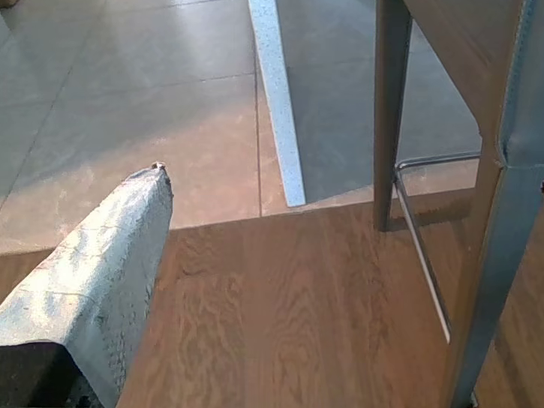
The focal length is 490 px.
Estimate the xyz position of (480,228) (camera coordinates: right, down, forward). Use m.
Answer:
(0.156, 0.018, 0.350)

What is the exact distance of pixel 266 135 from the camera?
123.3 cm

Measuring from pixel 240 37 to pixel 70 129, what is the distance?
2.012ft

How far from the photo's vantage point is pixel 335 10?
1.676 metres

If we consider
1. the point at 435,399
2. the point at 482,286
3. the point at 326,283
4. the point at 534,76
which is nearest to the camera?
the point at 534,76

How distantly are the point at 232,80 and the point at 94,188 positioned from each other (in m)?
0.511

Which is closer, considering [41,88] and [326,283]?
[326,283]

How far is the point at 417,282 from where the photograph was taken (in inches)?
33.82

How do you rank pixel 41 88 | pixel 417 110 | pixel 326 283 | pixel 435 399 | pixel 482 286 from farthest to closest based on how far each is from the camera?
pixel 41 88 → pixel 417 110 → pixel 326 283 → pixel 435 399 → pixel 482 286

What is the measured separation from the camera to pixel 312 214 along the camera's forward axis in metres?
1.013

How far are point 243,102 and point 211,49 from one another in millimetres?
347

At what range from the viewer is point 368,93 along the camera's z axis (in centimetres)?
129.2

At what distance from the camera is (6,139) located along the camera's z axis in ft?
4.521

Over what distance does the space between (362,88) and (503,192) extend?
1.050m

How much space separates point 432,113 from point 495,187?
0.937 m

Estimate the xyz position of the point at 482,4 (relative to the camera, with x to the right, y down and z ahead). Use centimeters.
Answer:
(17.5, -16.5, 38.8)

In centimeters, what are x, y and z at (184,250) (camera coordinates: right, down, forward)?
(-17.3, 9.3, 99.9)

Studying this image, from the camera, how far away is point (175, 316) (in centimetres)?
88.9

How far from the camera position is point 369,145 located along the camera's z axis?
114.2 cm

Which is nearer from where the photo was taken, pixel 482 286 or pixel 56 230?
pixel 482 286

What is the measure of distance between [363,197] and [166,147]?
52.3cm

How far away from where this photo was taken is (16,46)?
5.896ft

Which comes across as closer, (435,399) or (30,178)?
(435,399)
